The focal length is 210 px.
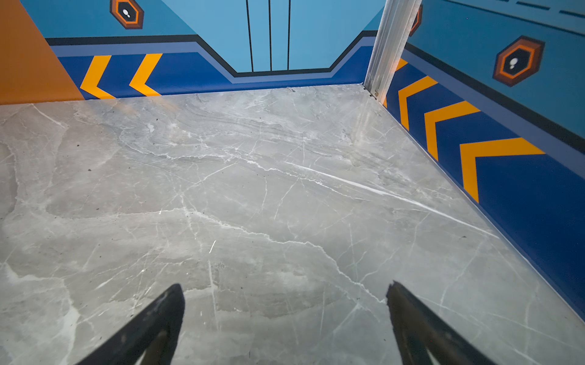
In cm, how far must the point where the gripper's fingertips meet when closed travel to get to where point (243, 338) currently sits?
8.4

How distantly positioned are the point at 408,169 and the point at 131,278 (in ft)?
1.025

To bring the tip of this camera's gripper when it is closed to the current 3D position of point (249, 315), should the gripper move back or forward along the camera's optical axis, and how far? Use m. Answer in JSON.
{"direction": "forward", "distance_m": 0.062}

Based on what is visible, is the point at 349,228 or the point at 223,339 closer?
the point at 223,339

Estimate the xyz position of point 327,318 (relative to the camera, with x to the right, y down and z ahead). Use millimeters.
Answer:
(31, 101, 156)

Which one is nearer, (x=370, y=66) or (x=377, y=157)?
(x=377, y=157)

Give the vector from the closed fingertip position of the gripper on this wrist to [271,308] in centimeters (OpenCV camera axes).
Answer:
(-1.0, 4.6, 6.5)

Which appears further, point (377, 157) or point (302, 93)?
point (302, 93)

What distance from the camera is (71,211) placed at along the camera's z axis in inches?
8.28

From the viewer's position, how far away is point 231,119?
328mm

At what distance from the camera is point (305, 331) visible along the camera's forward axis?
0.150 m

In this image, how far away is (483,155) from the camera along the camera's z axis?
27.5 centimetres

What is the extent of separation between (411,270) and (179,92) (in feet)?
1.539

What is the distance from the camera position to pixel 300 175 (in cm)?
25.2

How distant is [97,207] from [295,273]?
214 mm

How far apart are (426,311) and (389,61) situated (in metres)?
0.459

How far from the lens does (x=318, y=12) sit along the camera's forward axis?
1.211ft

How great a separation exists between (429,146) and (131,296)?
0.445 m

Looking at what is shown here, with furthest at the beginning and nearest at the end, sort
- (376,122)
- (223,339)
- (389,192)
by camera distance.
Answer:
(376,122)
(389,192)
(223,339)

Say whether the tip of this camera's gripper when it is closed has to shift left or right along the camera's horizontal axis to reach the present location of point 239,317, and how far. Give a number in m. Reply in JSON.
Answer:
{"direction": "left", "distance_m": 0.034}

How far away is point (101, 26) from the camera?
0.328 metres

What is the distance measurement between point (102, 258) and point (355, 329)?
0.718 ft

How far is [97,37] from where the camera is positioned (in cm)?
33.7

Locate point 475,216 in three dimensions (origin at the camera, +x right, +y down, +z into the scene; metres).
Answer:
(0.203, 0.041, 0.218)

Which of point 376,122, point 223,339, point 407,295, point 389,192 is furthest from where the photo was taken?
point 376,122

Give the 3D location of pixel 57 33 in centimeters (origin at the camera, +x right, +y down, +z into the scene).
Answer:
(-36.3, -21.3, 32.4)

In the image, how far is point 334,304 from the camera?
16.2 centimetres
